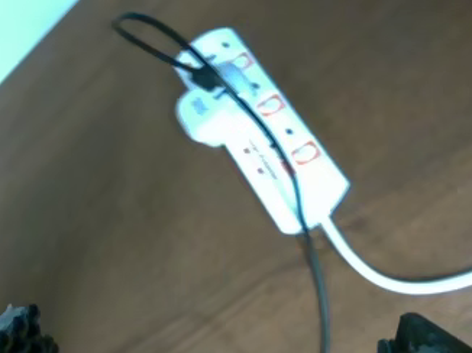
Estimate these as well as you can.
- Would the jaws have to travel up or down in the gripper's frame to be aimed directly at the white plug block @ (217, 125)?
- down
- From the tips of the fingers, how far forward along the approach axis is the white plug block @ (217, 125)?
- 30.4 centimeters
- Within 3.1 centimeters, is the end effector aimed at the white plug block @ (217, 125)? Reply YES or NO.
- NO
